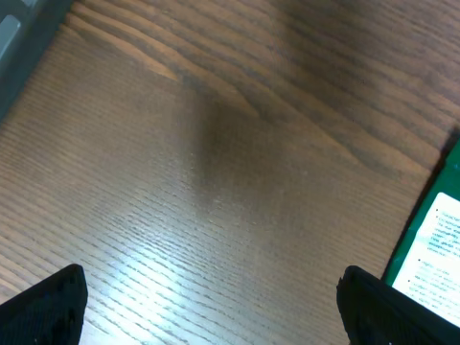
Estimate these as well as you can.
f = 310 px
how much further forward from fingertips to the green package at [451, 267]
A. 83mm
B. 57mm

A

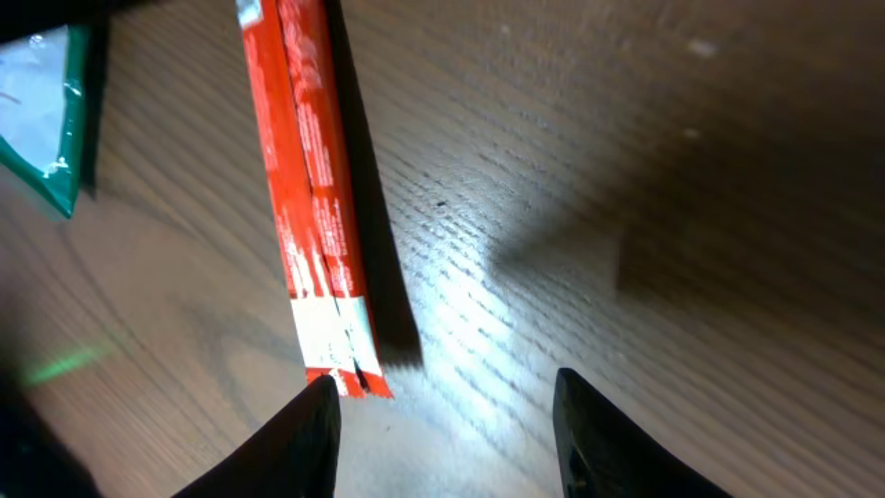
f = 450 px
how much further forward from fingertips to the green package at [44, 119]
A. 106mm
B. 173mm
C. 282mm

A

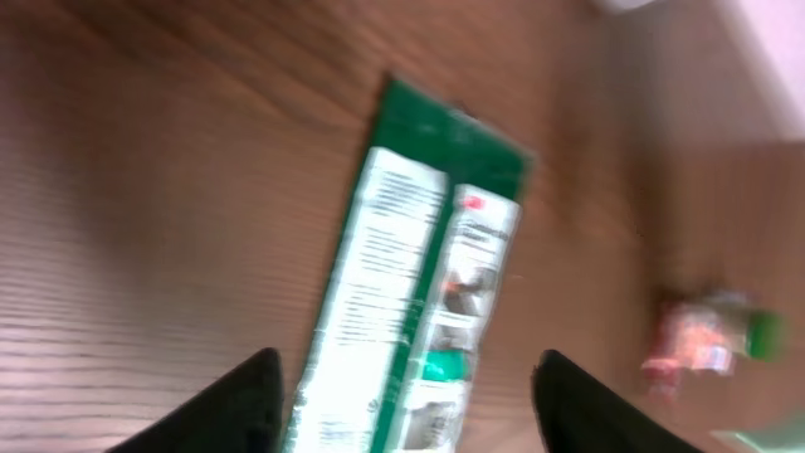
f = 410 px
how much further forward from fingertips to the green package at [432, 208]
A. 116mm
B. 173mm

B

